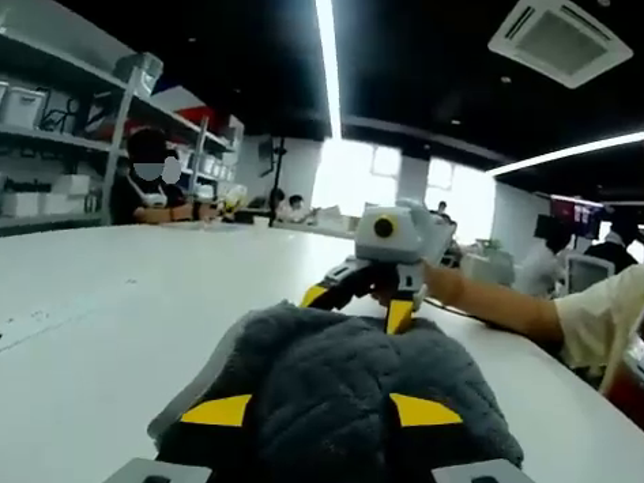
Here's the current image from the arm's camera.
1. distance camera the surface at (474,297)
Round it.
The depth is 0.4 meters.
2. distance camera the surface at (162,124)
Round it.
The depth is 2.9 meters.
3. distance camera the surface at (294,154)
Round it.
The depth is 6.0 meters.
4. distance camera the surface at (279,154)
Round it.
The depth is 2.3 meters.
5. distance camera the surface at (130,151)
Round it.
The depth is 1.2 meters.
